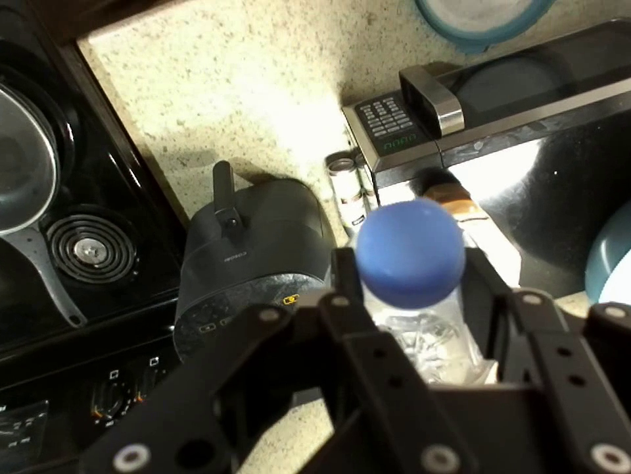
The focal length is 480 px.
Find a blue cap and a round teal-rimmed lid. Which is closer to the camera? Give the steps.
Blue cap: pixel (409, 242), depth: about 14.5 cm
Round teal-rimmed lid: pixel (486, 37), depth: about 80.0 cm
Depths: 14.5 < 80.0
Answer: blue cap
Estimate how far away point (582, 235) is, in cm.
69.9
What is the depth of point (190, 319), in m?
0.677
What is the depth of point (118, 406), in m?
0.755
